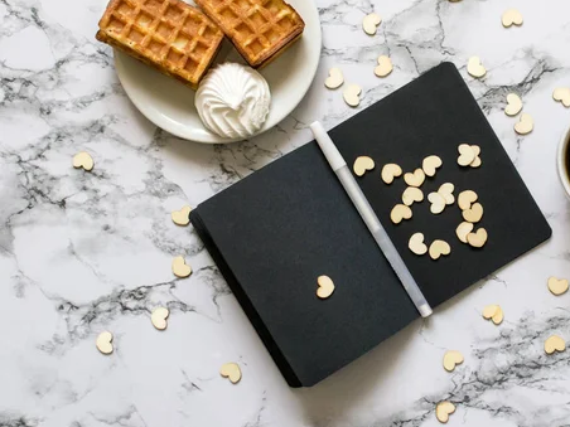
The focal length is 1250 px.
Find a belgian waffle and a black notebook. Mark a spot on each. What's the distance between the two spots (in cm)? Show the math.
Belgian waffle: at (242, 4), depth ≈ 84.8 cm
Black notebook: at (342, 247), depth ≈ 85.3 cm
Gap in the image plane ≈ 17.8 cm
Depth gap = 85.3 − 84.8 = 0.5 cm
Total distance = √(gap in the image plane² + depth gap²) = √(17.8² + 0.5²) = 17.8 cm
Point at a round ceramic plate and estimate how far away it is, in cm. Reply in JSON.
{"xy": [278, 73], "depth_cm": 86.3}
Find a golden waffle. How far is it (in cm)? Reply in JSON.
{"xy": [160, 30], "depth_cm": 84.3}
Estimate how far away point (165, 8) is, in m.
0.842
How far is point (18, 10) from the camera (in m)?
0.868
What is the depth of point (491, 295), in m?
0.875
